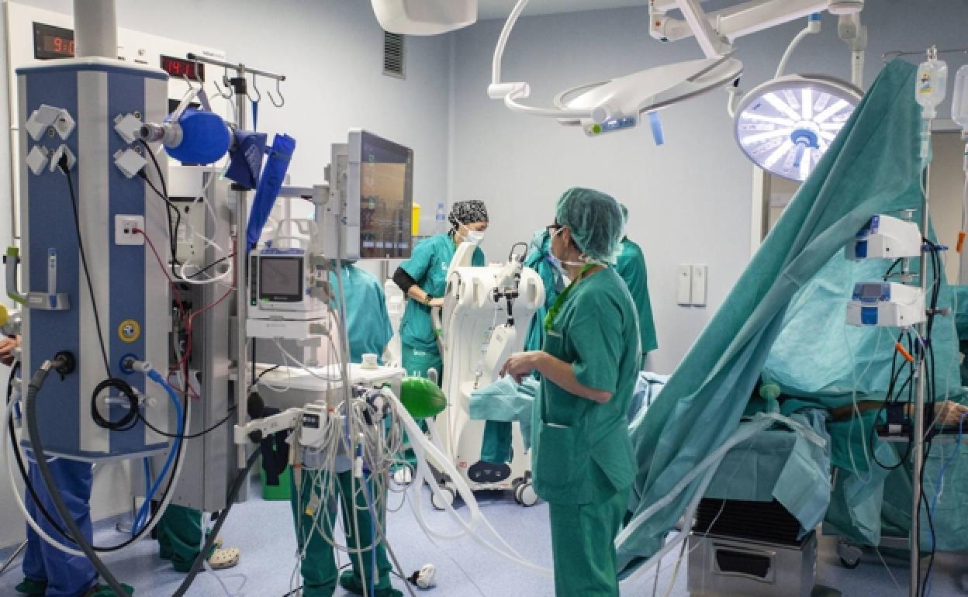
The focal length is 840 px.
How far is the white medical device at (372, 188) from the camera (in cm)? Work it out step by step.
Endpoints: (364, 130), (364, 258)
Real size ≈ 34.9 cm
Apparent size = 258 − 130 = 128 px
Depth = focal length × real size / apparent size = 840 × 34.9 / 128 = 229.0 cm
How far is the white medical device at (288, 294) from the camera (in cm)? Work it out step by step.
Endpoints: (288, 249), (288, 338)
Real size ≈ 24.0 cm
Apparent size = 338 − 249 = 89 px
Depth = focal length × real size / apparent size = 840 × 24.0 / 89 = 226.5 cm
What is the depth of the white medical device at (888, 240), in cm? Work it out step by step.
Endpoints: (848, 244), (922, 243)
Real size ≈ 20.6 cm
Apparent size = √((922 − 848)² + (244 − 243)²) = 74 px
Depth = focal length × real size / apparent size = 840 × 20.6 / 74 = 233.8 cm
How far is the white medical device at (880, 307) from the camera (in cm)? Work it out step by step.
Endpoints: (847, 304), (925, 307)
Real size ≈ 21.7 cm
Apparent size = √((925 − 847)² + (307 − 304)²) = 78 px
Depth = focal length × real size / apparent size = 840 × 21.7 / 78 = 233.7 cm
